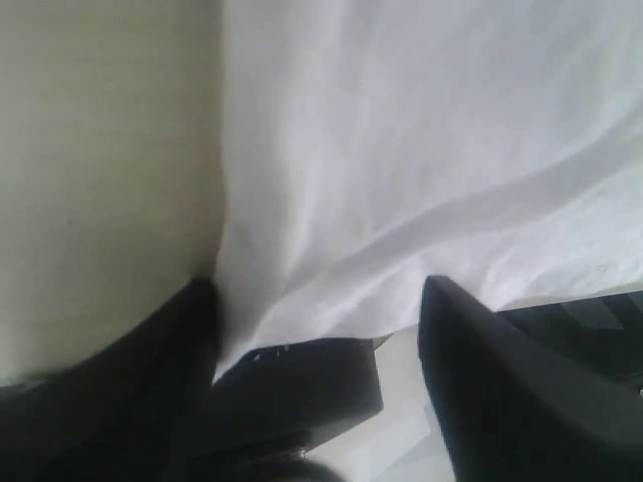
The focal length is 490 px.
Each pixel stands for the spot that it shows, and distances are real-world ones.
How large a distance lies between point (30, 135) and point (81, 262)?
0.04 metres

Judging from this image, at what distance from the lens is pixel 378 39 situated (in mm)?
73

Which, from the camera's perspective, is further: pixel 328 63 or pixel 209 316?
pixel 209 316

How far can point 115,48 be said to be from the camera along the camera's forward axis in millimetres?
66

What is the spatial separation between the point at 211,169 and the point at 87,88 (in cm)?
2.5

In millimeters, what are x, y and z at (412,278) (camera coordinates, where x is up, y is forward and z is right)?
(-19, 154, 29)

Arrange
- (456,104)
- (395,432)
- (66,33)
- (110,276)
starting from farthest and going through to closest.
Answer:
(395,432) → (110,276) → (456,104) → (66,33)

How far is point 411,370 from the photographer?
400mm

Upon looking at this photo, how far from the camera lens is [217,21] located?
66 mm

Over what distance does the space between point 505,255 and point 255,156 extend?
10.5 centimetres

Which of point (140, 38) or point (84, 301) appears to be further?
point (84, 301)

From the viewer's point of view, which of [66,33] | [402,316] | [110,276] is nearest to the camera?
[66,33]

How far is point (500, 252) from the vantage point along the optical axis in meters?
0.16

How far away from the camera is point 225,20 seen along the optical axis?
66mm

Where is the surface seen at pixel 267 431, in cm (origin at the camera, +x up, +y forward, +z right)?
(-6.7, 15.7, -1.6)

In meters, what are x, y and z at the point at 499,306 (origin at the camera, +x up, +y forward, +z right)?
(-0.035, 0.194, 0.071)

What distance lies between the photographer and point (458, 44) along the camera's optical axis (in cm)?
7.8

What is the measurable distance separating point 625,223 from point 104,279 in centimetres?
15.8

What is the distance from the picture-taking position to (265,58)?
0.231 ft

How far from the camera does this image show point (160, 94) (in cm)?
7.4

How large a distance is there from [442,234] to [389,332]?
0.07 m

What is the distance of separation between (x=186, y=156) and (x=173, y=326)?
0.04 meters

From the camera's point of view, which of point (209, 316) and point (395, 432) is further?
point (395, 432)
